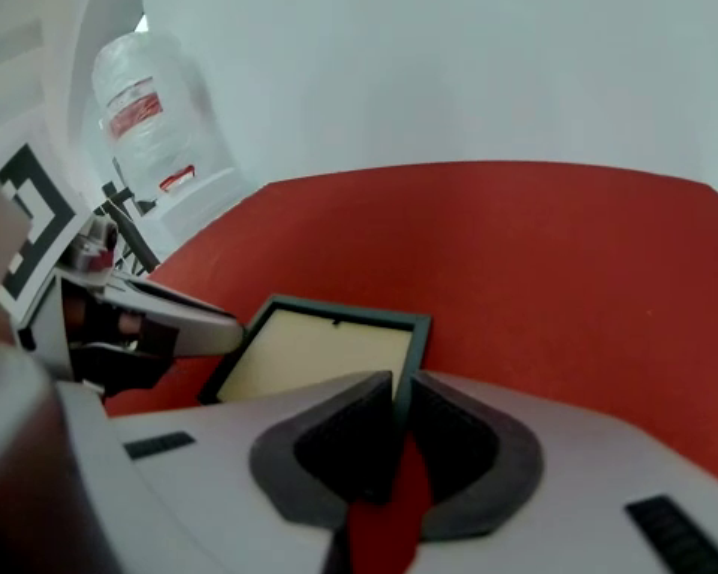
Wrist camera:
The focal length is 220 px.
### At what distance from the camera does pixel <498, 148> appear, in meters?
0.338 meters, roughly.

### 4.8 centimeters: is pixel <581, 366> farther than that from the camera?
yes

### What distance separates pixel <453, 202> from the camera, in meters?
It's 0.277 meters away.

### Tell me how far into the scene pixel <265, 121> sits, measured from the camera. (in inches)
It's 20.3 inches away.

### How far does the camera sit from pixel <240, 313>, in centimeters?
Pixel <240, 313> sits about 23.8 centimeters away.

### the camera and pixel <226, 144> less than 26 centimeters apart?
no

